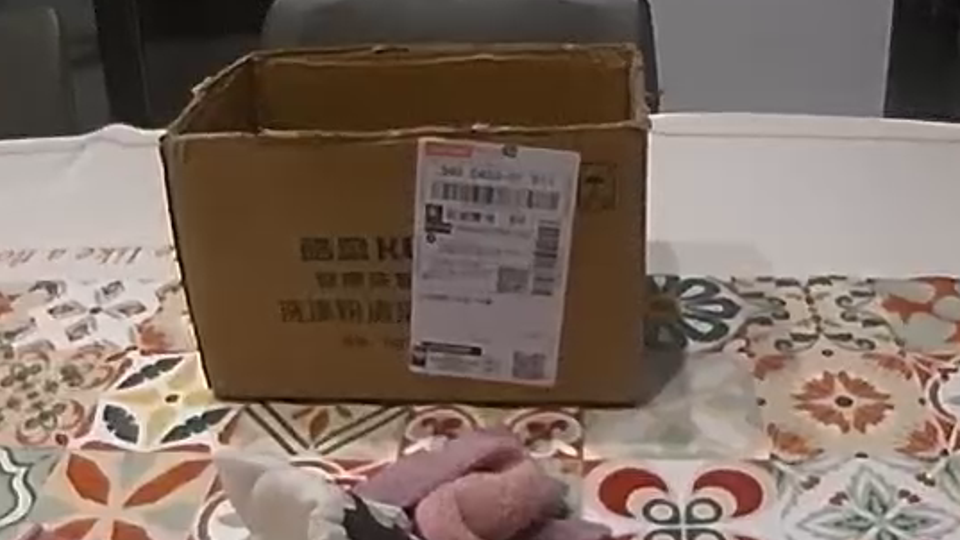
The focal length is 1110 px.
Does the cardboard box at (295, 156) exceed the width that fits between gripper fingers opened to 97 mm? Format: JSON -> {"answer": true}
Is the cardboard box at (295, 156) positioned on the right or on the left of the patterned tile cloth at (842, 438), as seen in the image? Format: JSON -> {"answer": "left"}
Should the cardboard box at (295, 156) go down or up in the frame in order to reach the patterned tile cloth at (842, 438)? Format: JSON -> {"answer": "down"}
